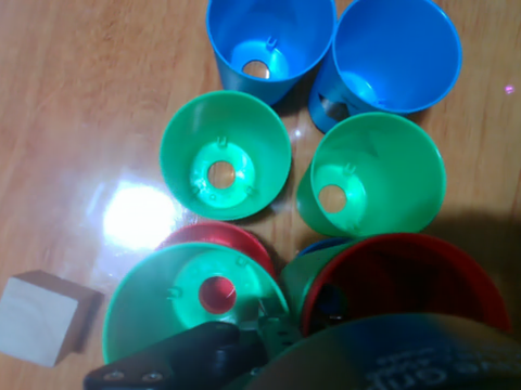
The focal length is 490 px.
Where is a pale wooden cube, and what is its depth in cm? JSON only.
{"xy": [35, 332], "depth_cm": 31.6}
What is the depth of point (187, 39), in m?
0.385
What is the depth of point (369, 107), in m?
0.287
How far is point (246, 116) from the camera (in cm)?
31.6
